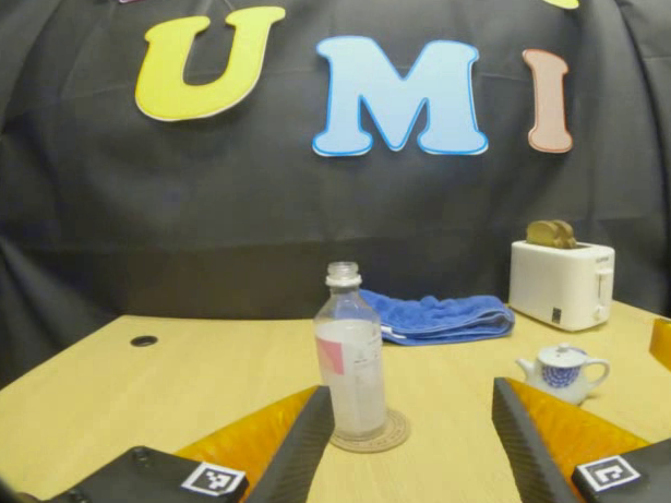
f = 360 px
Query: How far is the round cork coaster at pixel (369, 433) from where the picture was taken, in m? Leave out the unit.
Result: 0.316
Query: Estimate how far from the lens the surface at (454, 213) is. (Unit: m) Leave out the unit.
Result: 0.711
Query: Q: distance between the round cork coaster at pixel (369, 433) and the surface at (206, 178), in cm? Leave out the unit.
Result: 61.8
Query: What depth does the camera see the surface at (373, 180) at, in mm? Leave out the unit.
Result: 699
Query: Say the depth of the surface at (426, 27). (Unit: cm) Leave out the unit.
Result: 65.0
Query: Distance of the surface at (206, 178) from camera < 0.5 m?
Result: no
